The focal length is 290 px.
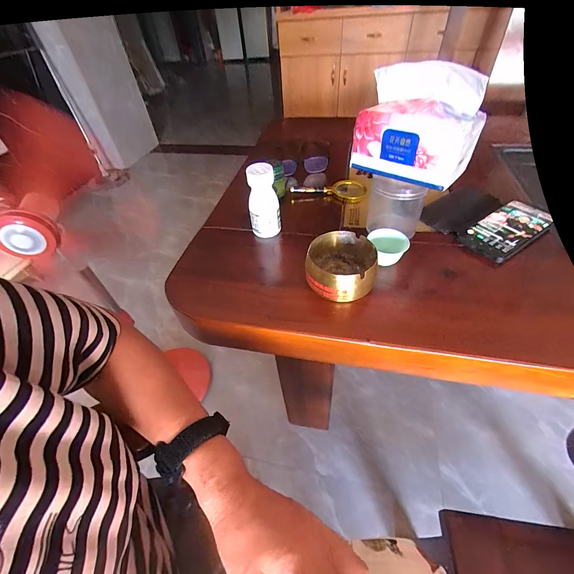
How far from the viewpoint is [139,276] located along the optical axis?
4.826 ft

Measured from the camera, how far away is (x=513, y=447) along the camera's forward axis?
869mm

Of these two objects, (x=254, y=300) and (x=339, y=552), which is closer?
(x=339, y=552)

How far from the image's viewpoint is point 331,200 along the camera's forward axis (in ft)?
1.923

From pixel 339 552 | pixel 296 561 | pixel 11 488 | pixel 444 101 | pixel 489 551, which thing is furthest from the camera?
pixel 489 551

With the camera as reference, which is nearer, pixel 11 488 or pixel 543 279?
pixel 11 488

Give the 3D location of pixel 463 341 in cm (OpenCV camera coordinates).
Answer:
(20.8, 6.4, 34.0)

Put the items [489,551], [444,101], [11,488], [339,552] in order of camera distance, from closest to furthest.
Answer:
[11,488] < [339,552] < [444,101] < [489,551]

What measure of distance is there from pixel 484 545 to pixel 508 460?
1.849ft

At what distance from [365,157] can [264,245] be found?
20.8 centimetres

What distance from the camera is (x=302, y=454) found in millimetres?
874

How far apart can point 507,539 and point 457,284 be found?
397 mm

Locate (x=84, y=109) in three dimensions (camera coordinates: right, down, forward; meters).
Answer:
(-1.291, -1.133, 1.836)

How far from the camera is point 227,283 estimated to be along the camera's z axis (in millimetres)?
424

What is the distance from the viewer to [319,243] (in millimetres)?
425

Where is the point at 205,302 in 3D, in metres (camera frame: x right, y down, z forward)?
(-0.113, 0.022, 0.400)

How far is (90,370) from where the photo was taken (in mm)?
266

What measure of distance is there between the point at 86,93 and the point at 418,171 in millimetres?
2242

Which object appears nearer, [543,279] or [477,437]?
[543,279]

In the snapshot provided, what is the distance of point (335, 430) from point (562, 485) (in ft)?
2.113

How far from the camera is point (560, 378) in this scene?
32.2 cm

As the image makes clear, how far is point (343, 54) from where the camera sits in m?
2.052

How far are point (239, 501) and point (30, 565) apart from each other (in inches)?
5.12
